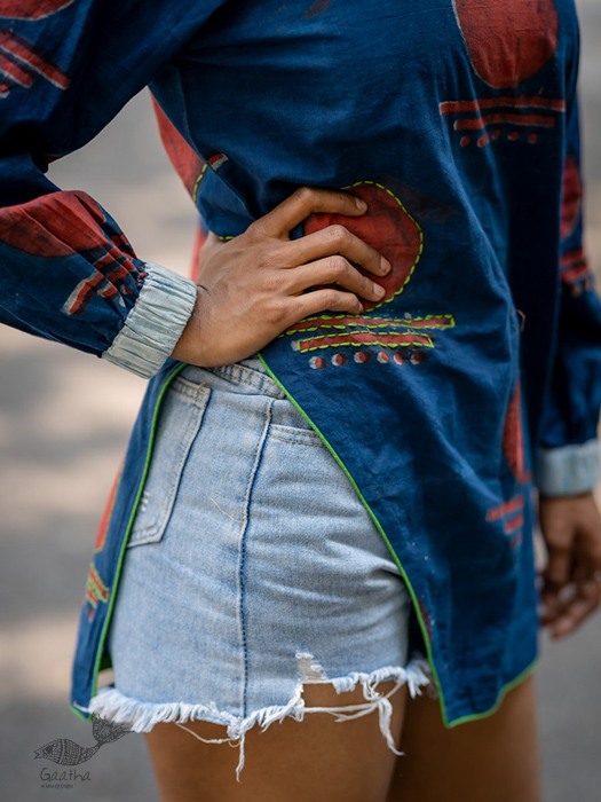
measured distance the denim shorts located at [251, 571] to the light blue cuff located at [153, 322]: 17 centimeters.
